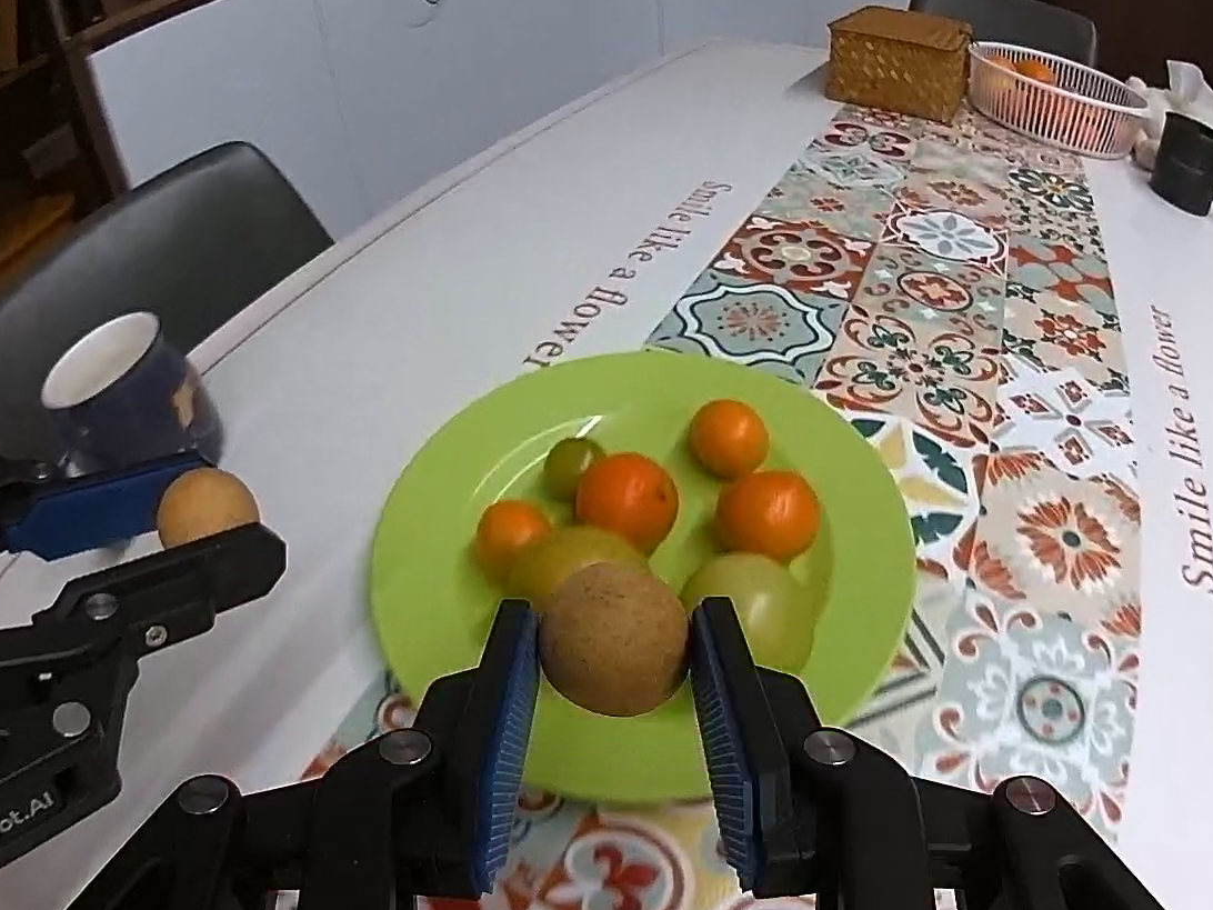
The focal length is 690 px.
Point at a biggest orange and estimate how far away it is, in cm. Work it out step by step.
Location: (625, 493)
Edge pixels: (583, 473), (675, 520)
Size in pixels = sqrt((675 - 583)^2 + (520 - 473)^2) = 103 px
Real size: about 4.0 cm
Distance from the camera = focal length * real size / size in pixels = 690 * 4.0 / 103 = 26.8 cm
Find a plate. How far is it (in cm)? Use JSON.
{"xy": [434, 603], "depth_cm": 25.7}
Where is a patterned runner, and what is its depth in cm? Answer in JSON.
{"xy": [922, 272], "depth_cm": 43.0}
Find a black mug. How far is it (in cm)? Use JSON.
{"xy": [1174, 168], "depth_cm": 51.8}
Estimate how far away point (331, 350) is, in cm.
41.0
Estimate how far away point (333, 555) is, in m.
0.293
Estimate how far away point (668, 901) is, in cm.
18.3
